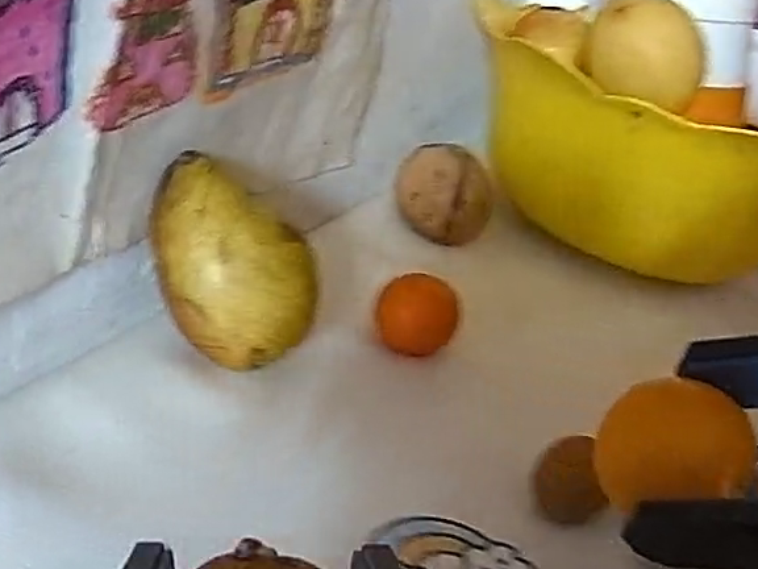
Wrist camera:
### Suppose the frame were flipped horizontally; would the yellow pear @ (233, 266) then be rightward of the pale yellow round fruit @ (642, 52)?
yes

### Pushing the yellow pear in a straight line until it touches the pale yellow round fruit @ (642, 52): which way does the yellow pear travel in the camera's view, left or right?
right

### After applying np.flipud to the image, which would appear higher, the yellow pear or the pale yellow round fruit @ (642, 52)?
the yellow pear

